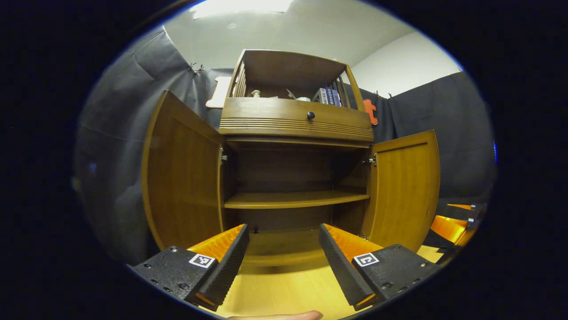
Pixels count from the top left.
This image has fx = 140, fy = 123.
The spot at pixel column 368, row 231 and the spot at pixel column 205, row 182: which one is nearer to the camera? the spot at pixel column 205, row 182
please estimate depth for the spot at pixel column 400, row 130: 0.933 meters
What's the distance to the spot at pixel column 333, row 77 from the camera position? 0.651 meters
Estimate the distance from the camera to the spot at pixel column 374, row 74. 1.164 meters
